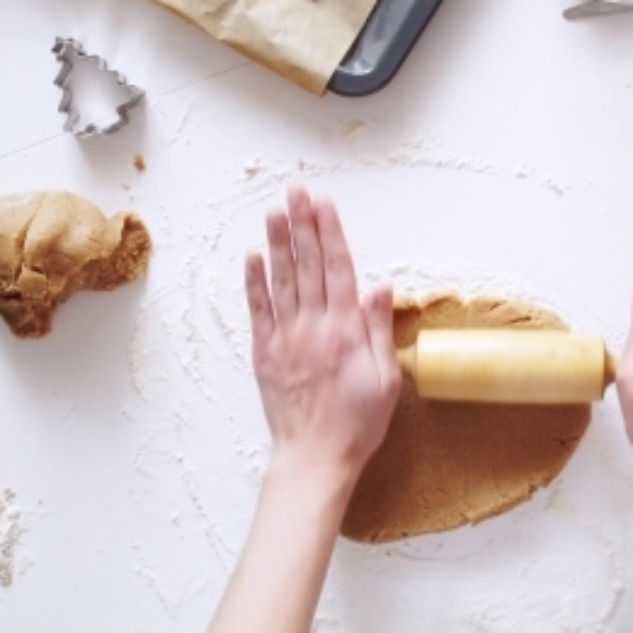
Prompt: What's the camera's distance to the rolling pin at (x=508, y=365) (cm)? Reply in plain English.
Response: Looks like 88.0 centimetres.

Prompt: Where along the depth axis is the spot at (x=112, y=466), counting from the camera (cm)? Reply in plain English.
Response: 95.4 centimetres or so.

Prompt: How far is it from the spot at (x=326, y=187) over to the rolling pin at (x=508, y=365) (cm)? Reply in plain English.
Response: Roughly 16.1 centimetres.

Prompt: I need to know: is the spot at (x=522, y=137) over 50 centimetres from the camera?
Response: Yes

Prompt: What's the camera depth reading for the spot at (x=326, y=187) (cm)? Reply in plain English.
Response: Roughly 95.4 centimetres.

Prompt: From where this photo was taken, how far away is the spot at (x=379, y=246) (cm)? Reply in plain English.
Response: Roughly 95.3 centimetres.

